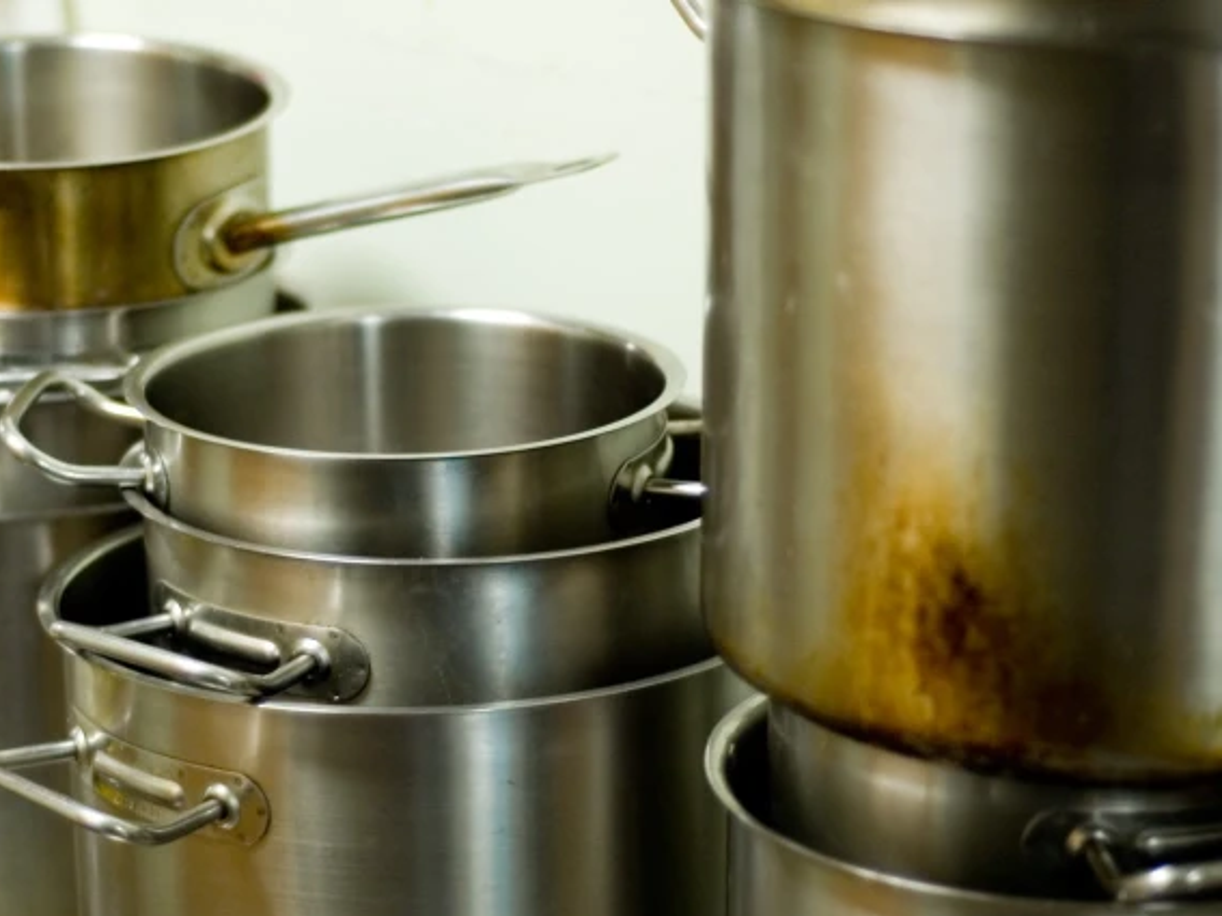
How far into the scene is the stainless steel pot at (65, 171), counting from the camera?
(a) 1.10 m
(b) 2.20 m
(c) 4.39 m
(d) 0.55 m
(b) 2.20 m
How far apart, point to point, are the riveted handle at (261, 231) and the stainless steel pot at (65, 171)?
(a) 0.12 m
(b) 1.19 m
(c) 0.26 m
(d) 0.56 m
(a) 0.12 m
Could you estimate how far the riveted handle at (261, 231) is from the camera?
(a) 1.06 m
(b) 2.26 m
(b) 2.26 m
